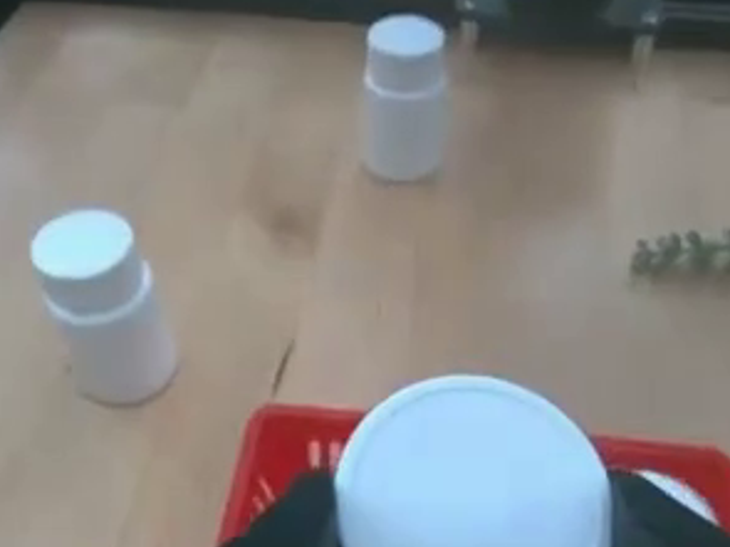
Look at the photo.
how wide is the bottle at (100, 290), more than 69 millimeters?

Nope.

